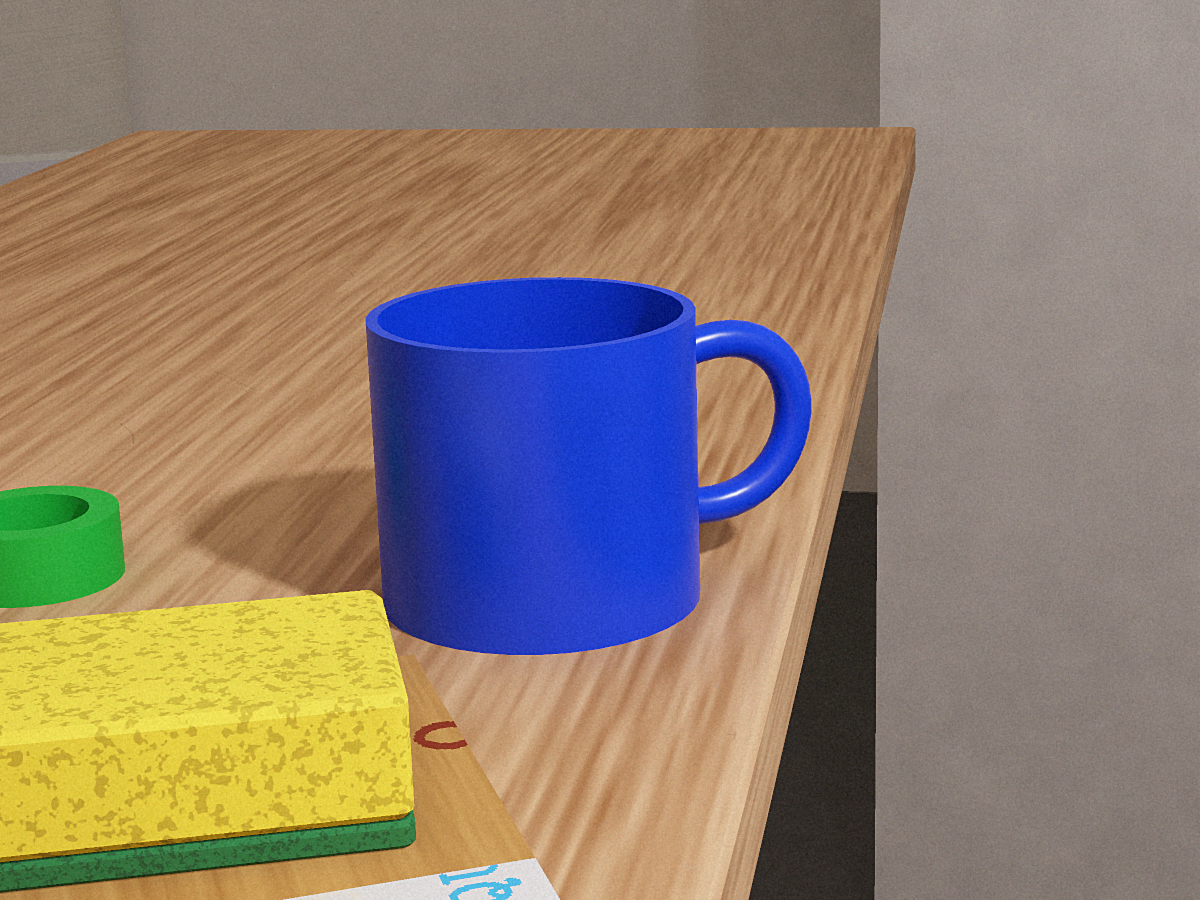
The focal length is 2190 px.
the surface at (x=507, y=580) depth	0.53 meters.
measured depth of the surface at (x=4, y=683)	0.44 meters.
3D dist the mug near (x=555, y=458) to the surface at (x=1183, y=393)	1.61 meters.
the surface at (x=1112, y=167) to the surface at (x=104, y=484) straight line	1.47 meters.
distance from camera to the mug near (x=555, y=458)	0.53 meters.
farther one between the surface at (x=939, y=828) and the surface at (x=104, y=484)	The surface at (x=939, y=828).
